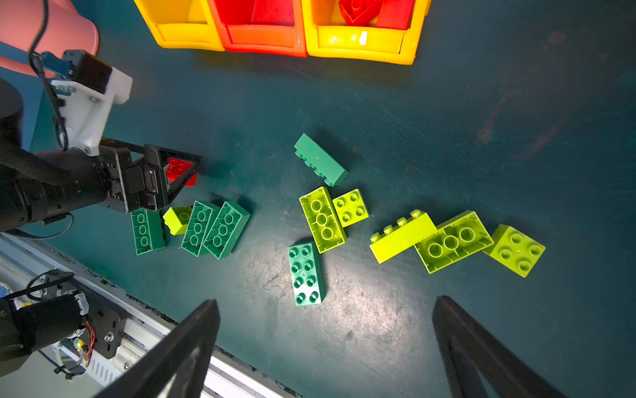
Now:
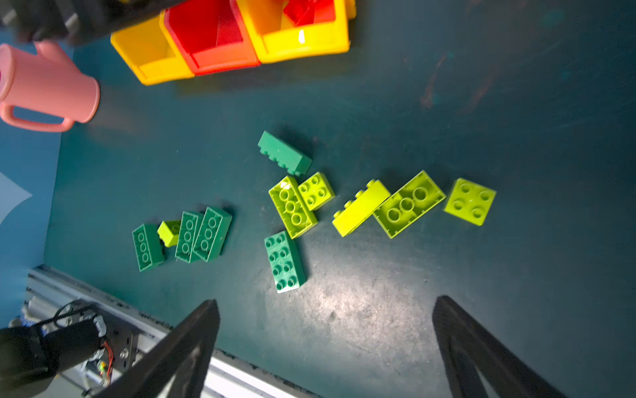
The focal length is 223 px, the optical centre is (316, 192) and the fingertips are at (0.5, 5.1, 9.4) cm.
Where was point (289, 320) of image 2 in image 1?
[302, 332]
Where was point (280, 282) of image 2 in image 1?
[300, 295]
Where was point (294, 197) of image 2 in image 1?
[328, 210]
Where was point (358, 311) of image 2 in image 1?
[378, 335]
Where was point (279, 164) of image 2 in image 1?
[315, 172]
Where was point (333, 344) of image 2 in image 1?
[347, 363]
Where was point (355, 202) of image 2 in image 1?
[398, 230]
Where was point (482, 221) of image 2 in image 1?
[526, 274]
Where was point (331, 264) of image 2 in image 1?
[355, 283]
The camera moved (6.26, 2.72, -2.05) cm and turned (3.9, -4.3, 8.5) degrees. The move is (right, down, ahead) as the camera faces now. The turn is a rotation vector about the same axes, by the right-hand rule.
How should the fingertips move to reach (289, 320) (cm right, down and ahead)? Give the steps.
Match in image 1: (302, 332)
Lens distortion: small
Corrected for the turn = (302, 332) rotated by (-3.9, 4.3, -8.5) degrees = (341, 354)
Parallax in x = 341 - 289 = 52 px
Pixels from centre = 341 - 316 = 25 px
Depth = (focal length * move right - pixels from centre * move ahead) / parallax = (223 * 6.26 - 25 * (-2.05)) / 52 = (1395.98 - (-51.25)) / 52 = 1447.23 / 52 = 27.8 cm
Right of the camera ≈ -3.3 cm
Down from the camera ≈ 14.8 cm
From the fingertips = (right, down, depth) - fingertips = (-3.3, 14.8, 27.8) - (0.5, 5.1, 9.4) = (-3.8, 9.7, 18.4) cm
Would closing now pinch that exact spot? no
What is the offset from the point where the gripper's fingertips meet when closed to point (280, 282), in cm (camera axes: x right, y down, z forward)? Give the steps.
Match in image 1: (300, 295)
Lens distortion: small
Corrected for the turn = (300, 295) rotated by (-3.9, 4.3, -8.5) degrees = (334, 314)
Parallax in x = 334 - 280 = 54 px
Pixels from centre = 334 - 316 = 18 px
Depth = (focal length * move right - pixels from centre * move ahead) / parallax = (223 * 6.26 - 18 * (-2.05)) / 54 = (1395.98 - (-36.9)) / 54 = 1432.88 / 54 = 26.5 cm
Right of the camera ≈ -4.3 cm
Down from the camera ≈ 9.9 cm
From the fingertips = (right, down, depth) - fingertips = (-4.3, 9.9, 26.5) - (0.5, 5.1, 9.4) = (-4.8, 4.8, 17.1) cm
Would closing now pinch that exact spot? no
